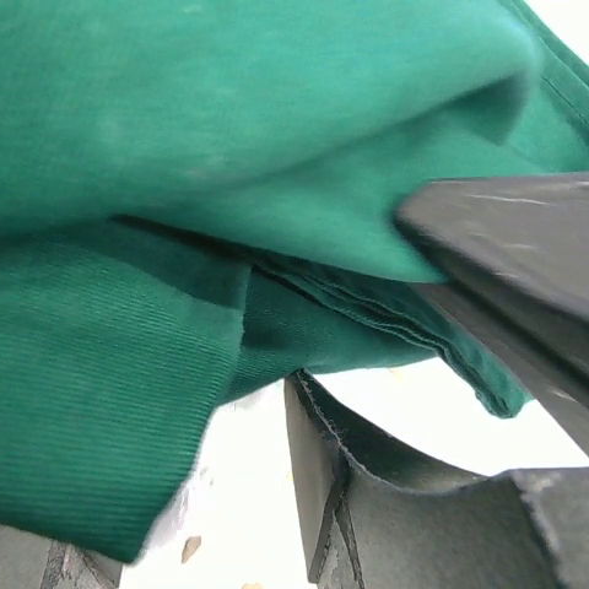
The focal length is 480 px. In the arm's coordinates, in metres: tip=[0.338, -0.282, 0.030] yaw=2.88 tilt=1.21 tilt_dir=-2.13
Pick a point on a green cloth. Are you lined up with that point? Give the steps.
Green cloth: at (117, 205)
Where the gripper would land if lowered straight down: (217, 377)
Error right in the picture ≈ -0.057 m
Error up in the picture ≈ 0.020 m
Picture right, in the arm's axes = (cos(yaw), sin(yaw)) = (cos(2.88), sin(2.88)) = (-0.966, 0.259)
Picture up, in the arm's axes = (-sin(yaw), cos(yaw)) = (-0.259, -0.966)
Move = error right × picture right + error up × picture up = -0.057 × (-0.966, 0.259) + 0.020 × (-0.259, -0.966) = (0.050, -0.034) m
Goal = tip + move = (0.338, -0.282) + (0.050, -0.034) = (0.388, -0.316) m
Length of the move = √(0.050² + (-0.034)²) = 0.060 m
Lined up (within 0.02 m)? 0.060 ≥ 0.02, so no
